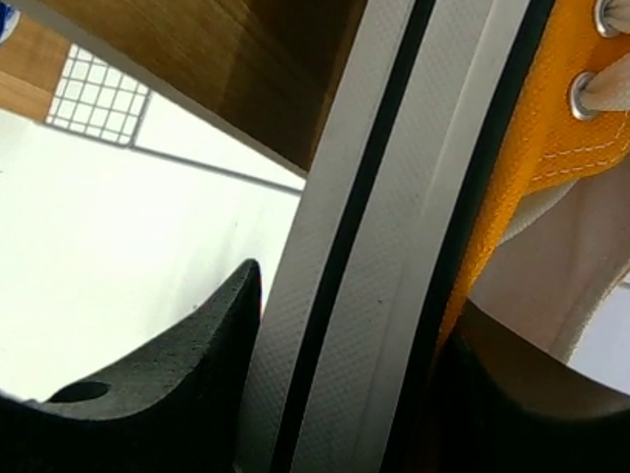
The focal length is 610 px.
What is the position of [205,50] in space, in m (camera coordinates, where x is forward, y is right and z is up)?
(0.108, -0.020, 0.034)

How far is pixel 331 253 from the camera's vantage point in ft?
0.315

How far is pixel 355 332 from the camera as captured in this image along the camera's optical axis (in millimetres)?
95

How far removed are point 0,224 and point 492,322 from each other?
37.9cm

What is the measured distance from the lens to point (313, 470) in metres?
0.099

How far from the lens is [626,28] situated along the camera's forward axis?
115 mm

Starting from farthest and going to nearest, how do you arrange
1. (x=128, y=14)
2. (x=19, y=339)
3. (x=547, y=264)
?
(x=19, y=339) > (x=547, y=264) > (x=128, y=14)

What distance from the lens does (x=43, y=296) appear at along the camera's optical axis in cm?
45.8

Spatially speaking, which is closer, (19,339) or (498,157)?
(498,157)

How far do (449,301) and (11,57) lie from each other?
13.46 inches

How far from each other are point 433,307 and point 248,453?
4.0 cm

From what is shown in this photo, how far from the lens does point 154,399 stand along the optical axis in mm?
65

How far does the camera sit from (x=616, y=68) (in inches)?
4.56

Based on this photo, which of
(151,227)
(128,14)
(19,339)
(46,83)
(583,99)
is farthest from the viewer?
(151,227)

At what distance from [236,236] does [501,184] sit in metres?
0.654

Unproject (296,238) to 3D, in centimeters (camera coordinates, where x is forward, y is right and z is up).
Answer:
(9.9, -0.3, 0.0)

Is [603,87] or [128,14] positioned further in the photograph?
[603,87]

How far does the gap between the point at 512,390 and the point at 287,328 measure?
4.1 cm

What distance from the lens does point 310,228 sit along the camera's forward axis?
98 mm

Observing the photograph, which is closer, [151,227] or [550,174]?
[550,174]

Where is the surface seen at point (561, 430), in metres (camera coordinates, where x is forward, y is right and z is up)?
(0.046, 0.019, -0.015)

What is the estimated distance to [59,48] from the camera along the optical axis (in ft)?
1.249

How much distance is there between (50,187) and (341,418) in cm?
38.7
